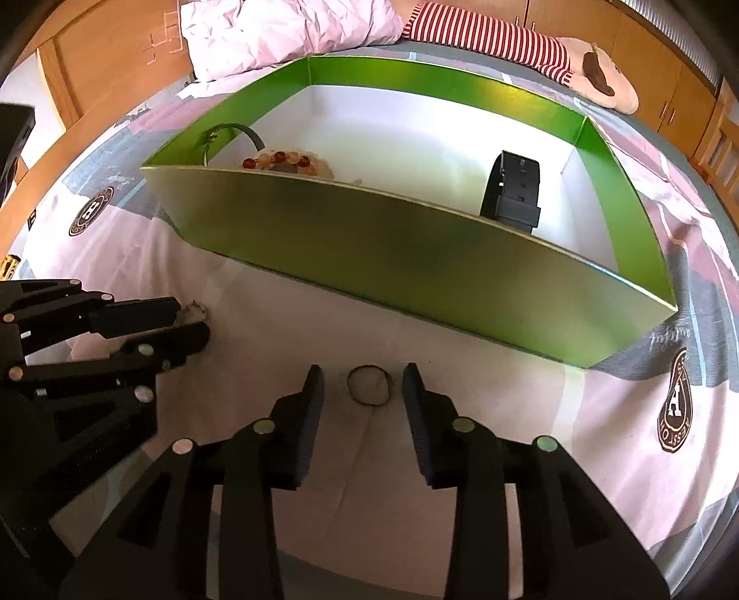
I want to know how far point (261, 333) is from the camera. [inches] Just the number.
5.5
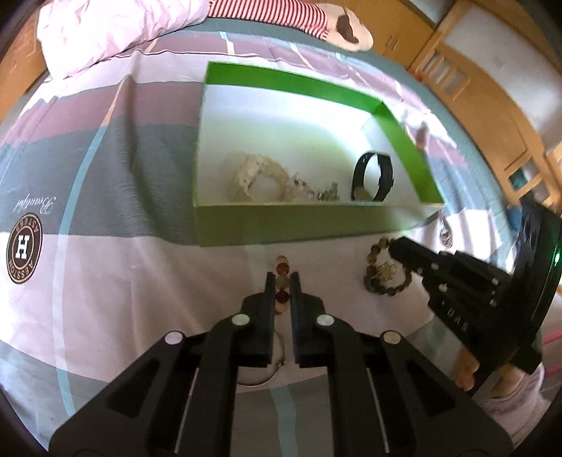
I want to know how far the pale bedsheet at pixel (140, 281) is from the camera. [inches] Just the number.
5.7
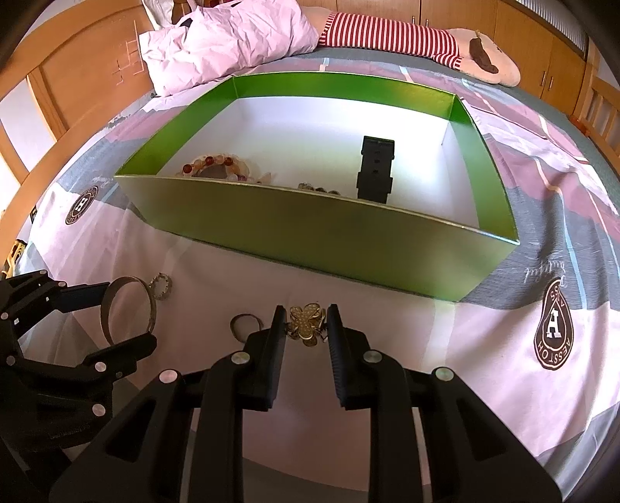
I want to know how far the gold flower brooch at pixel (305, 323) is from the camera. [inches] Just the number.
4.6
